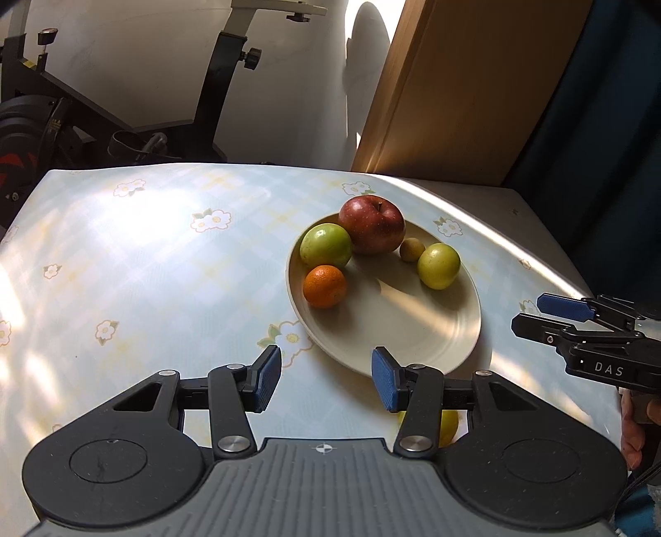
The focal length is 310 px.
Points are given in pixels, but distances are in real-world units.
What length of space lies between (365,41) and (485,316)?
1.675 feet

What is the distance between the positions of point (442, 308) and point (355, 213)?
0.436 feet

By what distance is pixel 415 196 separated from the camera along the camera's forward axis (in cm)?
43.1

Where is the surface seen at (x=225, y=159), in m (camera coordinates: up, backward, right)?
(0.335, -0.775, -0.289)

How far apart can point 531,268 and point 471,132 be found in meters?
0.25

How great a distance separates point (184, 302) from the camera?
249 millimetres

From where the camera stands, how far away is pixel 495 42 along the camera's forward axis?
0.30 metres

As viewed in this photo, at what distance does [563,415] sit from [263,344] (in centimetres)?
22.1

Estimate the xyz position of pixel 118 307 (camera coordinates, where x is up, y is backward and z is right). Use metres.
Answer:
(-0.026, -0.228, -0.190)

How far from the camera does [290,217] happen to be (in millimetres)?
344

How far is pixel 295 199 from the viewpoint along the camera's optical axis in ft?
1.20

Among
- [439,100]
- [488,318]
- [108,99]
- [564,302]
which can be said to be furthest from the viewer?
[108,99]

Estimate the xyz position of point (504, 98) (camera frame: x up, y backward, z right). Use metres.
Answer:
(0.304, -0.386, 0.294)

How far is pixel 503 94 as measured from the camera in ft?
1.25

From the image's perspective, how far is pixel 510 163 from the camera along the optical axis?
1.676ft

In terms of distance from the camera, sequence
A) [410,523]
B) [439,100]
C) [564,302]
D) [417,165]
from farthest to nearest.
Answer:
[417,165] > [439,100] > [564,302] > [410,523]

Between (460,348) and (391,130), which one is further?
(391,130)

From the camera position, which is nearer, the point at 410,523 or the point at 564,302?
the point at 410,523

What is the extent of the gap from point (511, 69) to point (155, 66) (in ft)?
3.07

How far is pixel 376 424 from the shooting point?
22.3cm

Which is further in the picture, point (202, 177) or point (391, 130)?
point (391, 130)

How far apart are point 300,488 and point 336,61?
766mm

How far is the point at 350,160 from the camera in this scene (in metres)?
0.56
